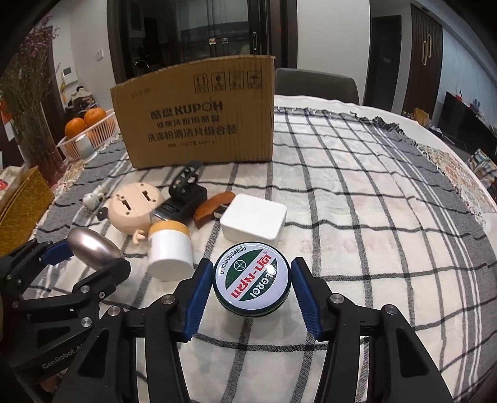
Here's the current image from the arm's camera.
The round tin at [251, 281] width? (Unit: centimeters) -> 4.5 cm, roughly.
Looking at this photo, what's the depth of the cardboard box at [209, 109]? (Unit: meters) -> 0.209 m, roughly.
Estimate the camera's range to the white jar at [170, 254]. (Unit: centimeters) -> 13.3 cm or so.
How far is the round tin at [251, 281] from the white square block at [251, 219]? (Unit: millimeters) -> I'd say 76 mm.
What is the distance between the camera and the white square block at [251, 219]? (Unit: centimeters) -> Approximately 17.3 cm.
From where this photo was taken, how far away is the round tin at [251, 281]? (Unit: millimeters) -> It's about 105 mm away.
